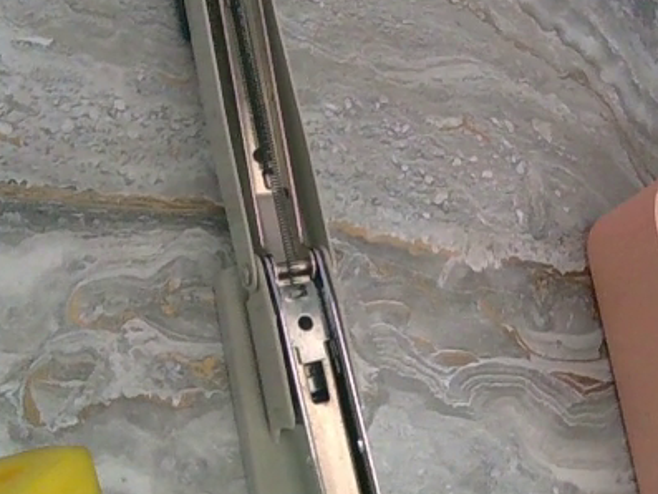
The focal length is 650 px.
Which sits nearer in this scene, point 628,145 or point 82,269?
point 82,269

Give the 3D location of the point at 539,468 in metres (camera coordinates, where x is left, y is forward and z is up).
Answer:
(-0.071, 0.215, -0.074)

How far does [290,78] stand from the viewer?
18.9 centimetres

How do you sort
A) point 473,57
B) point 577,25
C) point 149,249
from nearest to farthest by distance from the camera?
point 149,249 → point 473,57 → point 577,25

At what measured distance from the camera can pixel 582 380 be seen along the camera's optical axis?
0.751 feet

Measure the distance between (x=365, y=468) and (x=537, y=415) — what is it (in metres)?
0.081

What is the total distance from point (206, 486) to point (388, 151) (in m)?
0.121

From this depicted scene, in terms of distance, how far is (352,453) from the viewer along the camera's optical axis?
6.68 inches

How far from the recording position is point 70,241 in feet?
0.606

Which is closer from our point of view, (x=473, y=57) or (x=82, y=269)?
(x=82, y=269)

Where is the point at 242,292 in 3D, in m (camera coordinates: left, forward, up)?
(0.024, 0.183, -0.013)

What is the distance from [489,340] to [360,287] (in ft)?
0.163

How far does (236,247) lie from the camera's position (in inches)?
7.19

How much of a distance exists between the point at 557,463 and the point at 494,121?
12.5cm

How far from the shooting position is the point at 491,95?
24.5 centimetres

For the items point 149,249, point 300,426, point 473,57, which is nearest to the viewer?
point 300,426

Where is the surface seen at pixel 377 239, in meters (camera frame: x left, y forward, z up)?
(-0.016, 0.215, 0.003)

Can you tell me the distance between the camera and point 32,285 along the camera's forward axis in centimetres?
17.9

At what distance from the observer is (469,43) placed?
0.247 metres

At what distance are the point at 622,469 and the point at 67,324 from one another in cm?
19.0

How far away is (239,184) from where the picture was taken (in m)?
0.179

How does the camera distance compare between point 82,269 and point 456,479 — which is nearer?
point 82,269

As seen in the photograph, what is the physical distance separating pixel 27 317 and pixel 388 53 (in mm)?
146
